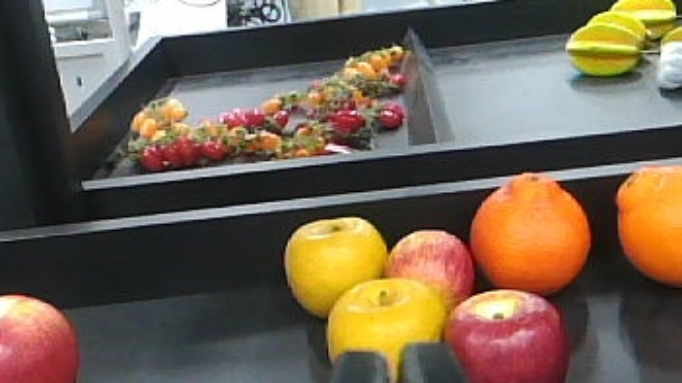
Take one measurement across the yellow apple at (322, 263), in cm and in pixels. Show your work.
Actual size ≈ 8.1 cm
Endpoints: (290, 287), (373, 226)
Apparent size = √((373 - 290)² + (287 - 226)²) = 103 px
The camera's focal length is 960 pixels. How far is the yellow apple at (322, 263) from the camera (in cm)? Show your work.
Distance from the camera = focal length × actual size / apparent size = 960 × 8.1 / 103 = 75.5 cm
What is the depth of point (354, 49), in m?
1.578
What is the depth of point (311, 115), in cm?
123.5
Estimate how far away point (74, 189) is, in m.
0.885
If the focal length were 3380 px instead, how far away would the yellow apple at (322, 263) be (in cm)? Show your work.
Distance from the camera = focal length × actual size / apparent size = 3380 × 8.1 / 103 = 265.8 cm
